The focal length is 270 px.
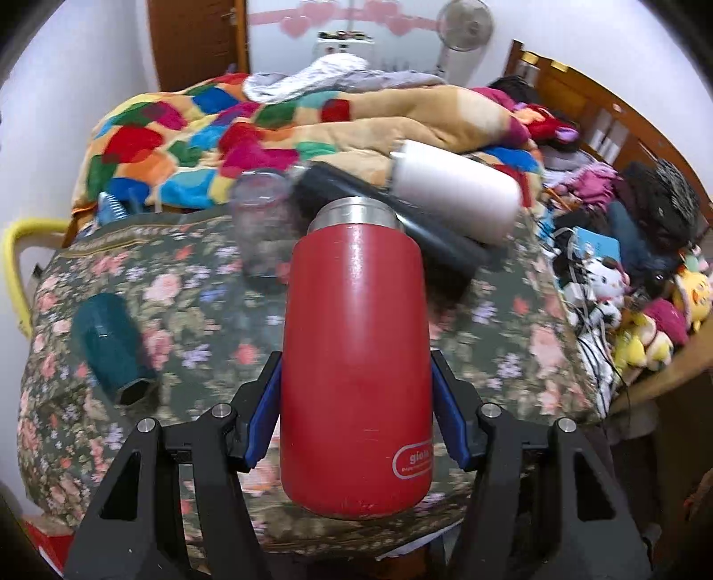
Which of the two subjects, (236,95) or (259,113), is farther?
(236,95)

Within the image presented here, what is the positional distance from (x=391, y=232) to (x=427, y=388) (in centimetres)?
6.0

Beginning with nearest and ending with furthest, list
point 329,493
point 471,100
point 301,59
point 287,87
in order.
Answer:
point 329,493 < point 471,100 < point 287,87 < point 301,59

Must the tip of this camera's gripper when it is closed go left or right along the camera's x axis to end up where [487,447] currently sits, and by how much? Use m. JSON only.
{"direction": "right", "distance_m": 0.037}

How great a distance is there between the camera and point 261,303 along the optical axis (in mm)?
243

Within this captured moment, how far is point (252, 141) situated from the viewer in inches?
19.47

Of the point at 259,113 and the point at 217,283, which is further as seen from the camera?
the point at 259,113

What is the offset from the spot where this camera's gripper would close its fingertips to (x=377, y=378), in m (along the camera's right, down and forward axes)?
(0.007, -0.006, -0.047)

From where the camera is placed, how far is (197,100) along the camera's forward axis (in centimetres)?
61.1

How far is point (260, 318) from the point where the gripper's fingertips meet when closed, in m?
0.137

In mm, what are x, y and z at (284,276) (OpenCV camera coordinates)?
(-70, -11, 259)

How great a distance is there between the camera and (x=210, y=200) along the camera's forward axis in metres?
0.443

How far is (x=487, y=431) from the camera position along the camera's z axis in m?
0.066

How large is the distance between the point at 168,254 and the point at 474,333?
0.347 meters

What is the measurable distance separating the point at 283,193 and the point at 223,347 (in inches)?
5.59

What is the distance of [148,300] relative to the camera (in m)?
0.236

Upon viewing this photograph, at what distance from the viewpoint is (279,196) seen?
0.204 m

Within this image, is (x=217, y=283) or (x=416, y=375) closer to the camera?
(x=416, y=375)

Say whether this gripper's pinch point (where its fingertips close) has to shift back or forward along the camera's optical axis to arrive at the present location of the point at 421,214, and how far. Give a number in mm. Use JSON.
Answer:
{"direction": "forward", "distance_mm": 100}

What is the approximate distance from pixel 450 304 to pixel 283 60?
206.2 centimetres

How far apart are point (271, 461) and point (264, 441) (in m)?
0.138

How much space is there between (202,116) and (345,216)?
0.856 m

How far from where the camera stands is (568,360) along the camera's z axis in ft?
0.762

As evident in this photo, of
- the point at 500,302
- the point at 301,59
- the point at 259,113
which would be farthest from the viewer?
the point at 301,59

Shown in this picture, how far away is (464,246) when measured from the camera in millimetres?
214

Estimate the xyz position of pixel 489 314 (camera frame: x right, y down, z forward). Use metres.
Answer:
(0.133, 0.027, 0.254)

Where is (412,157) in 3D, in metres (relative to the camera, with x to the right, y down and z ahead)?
(0.055, -0.127, 0.243)
